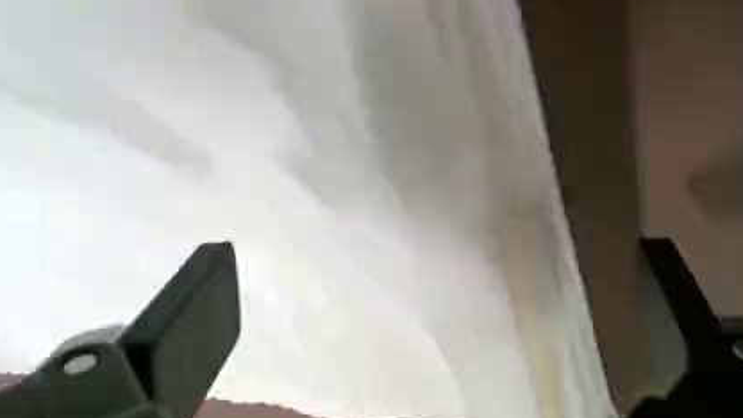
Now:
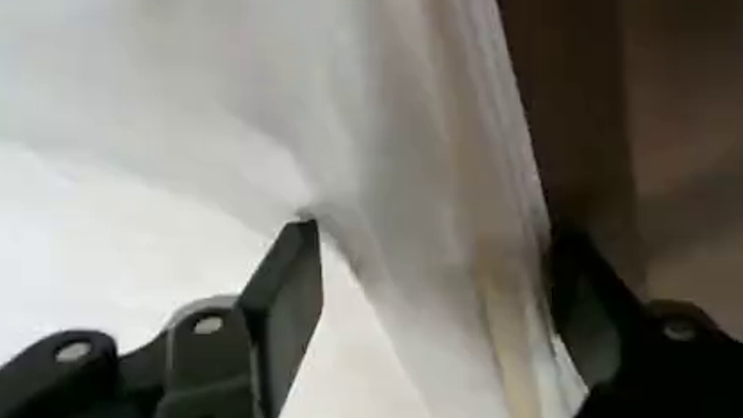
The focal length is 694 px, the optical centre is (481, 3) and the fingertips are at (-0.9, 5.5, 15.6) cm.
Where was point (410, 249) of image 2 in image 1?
[427, 202]
